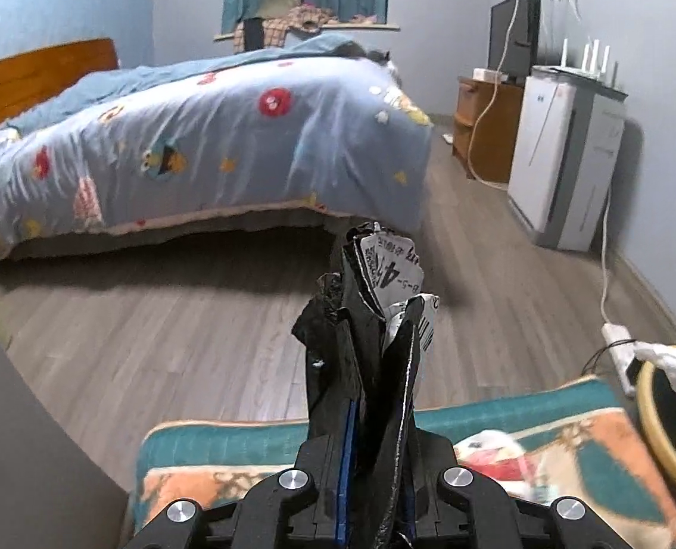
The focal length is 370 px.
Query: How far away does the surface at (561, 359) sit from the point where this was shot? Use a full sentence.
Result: From where the picture was taken, the surface at (561, 359) is about 68.5 centimeters away.
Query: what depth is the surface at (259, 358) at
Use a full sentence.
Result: Seen from the camera, the surface at (259, 358) lies at a depth of 72.8 centimeters.
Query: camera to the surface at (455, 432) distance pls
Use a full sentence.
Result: Judging by eye, the surface at (455, 432) is 30.3 centimeters from the camera.
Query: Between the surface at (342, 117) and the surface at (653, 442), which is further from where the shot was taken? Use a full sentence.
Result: For the surface at (653, 442) versus the surface at (342, 117), the deeper object is the surface at (342, 117).
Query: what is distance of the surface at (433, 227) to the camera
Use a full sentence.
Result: Judging by eye, the surface at (433, 227) is 120.4 centimeters from the camera.
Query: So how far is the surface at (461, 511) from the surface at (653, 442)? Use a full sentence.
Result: Between the surface at (461, 511) and the surface at (653, 442), the distance is 37.4 centimeters.
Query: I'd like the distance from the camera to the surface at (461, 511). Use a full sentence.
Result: From the viewpoint of this photo, the surface at (461, 511) is 6.1 centimeters away.
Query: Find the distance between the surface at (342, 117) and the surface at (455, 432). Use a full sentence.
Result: The segment joining the surface at (342, 117) and the surface at (455, 432) has a length of 66.7 centimeters.
